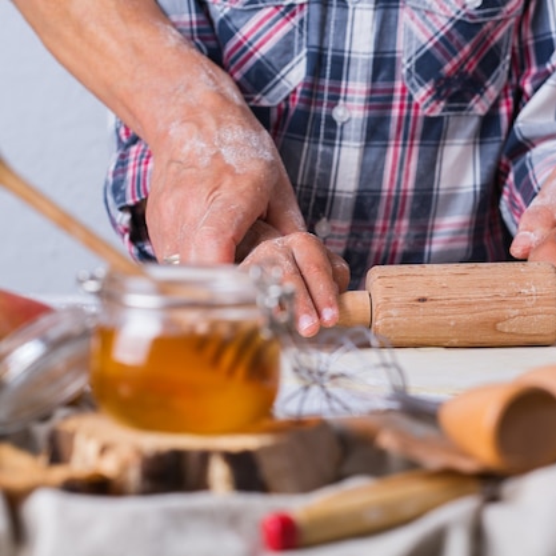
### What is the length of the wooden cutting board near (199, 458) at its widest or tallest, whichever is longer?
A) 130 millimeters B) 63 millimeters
A)

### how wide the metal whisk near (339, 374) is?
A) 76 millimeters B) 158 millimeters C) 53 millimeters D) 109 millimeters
C)

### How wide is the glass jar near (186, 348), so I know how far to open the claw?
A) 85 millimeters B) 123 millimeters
A)

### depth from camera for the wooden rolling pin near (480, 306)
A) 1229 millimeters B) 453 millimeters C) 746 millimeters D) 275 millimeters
A)

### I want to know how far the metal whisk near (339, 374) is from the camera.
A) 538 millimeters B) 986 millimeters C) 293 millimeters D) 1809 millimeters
B)

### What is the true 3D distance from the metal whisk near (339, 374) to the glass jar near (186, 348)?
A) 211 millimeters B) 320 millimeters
A)

